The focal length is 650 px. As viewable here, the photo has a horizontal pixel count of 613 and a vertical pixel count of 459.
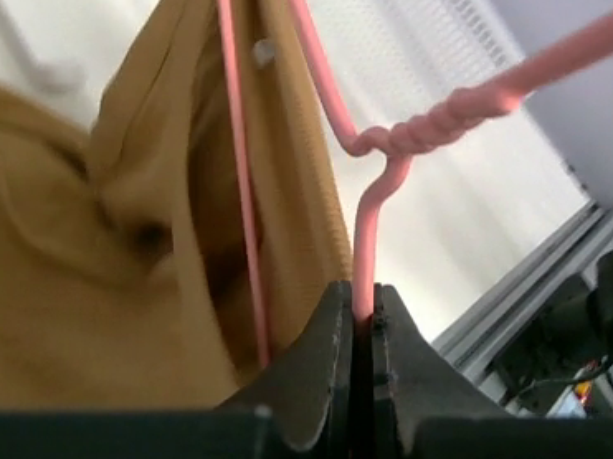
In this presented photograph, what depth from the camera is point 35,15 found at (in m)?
0.48

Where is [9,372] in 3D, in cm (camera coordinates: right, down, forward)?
(-16.1, 7.8, 37.1)

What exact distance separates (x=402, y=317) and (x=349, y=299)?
0.56 inches

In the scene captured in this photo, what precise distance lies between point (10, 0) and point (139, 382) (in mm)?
287

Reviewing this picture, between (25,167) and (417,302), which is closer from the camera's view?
(25,167)

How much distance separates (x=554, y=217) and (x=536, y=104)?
8.30 inches

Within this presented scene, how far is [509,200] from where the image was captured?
0.71 meters

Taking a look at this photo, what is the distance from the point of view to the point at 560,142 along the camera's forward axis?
0.87m

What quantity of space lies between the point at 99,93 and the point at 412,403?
47.0 centimetres

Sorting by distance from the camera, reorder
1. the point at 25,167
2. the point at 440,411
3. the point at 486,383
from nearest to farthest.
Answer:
1. the point at 440,411
2. the point at 25,167
3. the point at 486,383

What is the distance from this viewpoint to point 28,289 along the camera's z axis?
39.9cm

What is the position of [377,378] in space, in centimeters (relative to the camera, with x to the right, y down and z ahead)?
(1.0, 2.1, 9.0)

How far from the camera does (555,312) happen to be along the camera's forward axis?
0.60m

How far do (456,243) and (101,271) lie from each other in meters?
0.35

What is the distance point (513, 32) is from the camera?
861 mm

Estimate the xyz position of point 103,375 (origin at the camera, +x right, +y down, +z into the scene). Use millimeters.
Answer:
(-116, 84, 387)

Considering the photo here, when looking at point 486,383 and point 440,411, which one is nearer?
point 440,411

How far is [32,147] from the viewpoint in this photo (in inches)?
17.12

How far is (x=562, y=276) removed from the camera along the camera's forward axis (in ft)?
2.25

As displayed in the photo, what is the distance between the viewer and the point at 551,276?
26.78 inches

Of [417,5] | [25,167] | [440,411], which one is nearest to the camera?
[440,411]

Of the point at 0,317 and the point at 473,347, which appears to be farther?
the point at 473,347

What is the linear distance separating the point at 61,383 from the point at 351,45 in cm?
44.5
